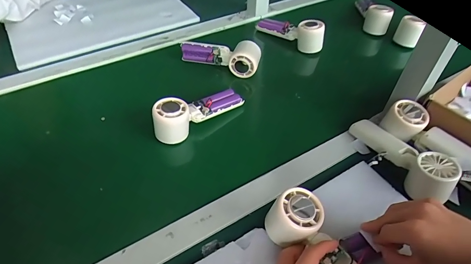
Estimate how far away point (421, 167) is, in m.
0.440
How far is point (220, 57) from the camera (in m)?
0.623
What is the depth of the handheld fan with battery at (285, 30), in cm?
73.5
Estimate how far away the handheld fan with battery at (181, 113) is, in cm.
53.0
